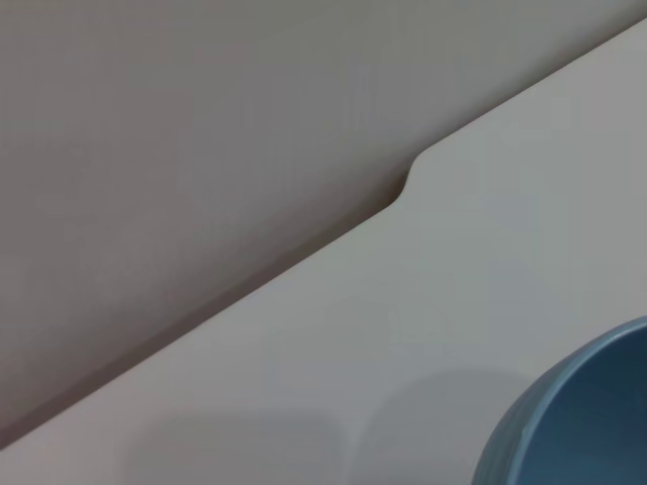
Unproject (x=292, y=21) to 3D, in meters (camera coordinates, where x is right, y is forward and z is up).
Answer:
(-0.012, 0.298, 0.108)

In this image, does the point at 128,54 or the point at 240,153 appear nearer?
the point at 128,54

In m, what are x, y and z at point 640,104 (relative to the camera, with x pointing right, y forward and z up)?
(0.257, 0.494, 0.112)

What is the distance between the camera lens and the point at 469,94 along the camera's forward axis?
466 mm

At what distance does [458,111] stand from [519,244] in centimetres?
12.7

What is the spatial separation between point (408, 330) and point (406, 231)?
0.078 metres

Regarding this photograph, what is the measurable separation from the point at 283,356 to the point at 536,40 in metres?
0.321

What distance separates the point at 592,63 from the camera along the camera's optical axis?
53.2 centimetres

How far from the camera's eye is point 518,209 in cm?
41.9

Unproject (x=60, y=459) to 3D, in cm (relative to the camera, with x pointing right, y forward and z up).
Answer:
(-12.5, 30.4, -10.5)

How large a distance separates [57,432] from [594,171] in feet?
1.260

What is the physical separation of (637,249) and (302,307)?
217mm

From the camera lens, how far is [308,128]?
363mm

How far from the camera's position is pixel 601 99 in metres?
0.498

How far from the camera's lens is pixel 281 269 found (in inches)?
17.24

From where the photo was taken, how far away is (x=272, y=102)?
0.328m

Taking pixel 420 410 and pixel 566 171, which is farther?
pixel 566 171

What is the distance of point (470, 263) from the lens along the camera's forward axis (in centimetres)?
38.7

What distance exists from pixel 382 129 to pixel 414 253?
88 millimetres

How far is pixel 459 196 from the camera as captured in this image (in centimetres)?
42.6

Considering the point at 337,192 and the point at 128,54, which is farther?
the point at 337,192
